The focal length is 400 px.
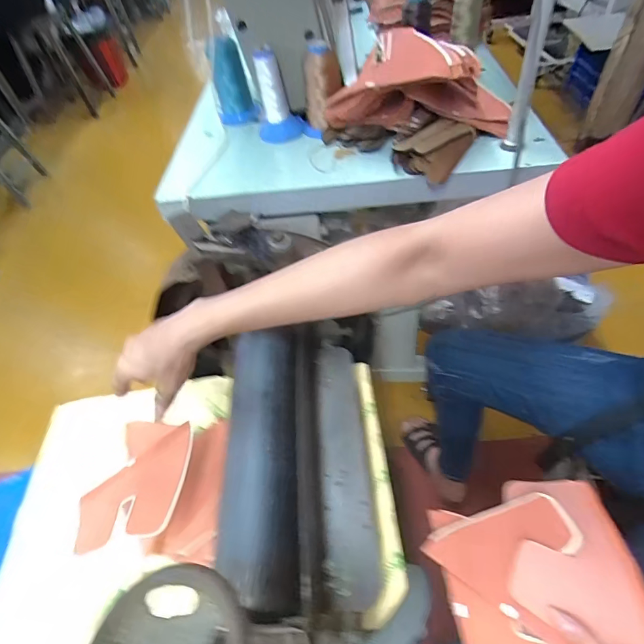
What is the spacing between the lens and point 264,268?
455mm

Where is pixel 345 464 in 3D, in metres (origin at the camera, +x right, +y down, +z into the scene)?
(0.027, 0.163, 0.458)

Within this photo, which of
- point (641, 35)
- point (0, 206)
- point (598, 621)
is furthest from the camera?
point (0, 206)

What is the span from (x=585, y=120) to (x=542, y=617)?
1919mm

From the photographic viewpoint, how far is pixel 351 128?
0.55 m

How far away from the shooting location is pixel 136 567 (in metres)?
0.51

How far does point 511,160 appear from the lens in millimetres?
501

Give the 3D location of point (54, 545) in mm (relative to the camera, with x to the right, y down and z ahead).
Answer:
(-361, 302, 540)

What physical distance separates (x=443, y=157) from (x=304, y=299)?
30.3 centimetres

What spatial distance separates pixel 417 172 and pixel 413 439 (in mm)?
721

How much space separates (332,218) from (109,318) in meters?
1.75

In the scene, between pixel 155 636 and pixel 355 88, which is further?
pixel 355 88

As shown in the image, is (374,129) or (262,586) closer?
(262,586)

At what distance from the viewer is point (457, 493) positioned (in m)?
0.93

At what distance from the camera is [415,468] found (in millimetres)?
1020

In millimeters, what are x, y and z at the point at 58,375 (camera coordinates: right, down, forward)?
(-907, 186, 1378)

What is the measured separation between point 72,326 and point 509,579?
5.712 feet

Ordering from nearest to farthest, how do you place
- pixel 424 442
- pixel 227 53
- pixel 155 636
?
1. pixel 155 636
2. pixel 227 53
3. pixel 424 442

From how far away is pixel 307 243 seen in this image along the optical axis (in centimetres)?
54.3

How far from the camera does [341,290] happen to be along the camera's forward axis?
0.34 m

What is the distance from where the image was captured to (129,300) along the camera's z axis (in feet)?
6.83

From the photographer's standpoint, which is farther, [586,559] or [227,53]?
[227,53]

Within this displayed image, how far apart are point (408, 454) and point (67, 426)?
77.1 centimetres
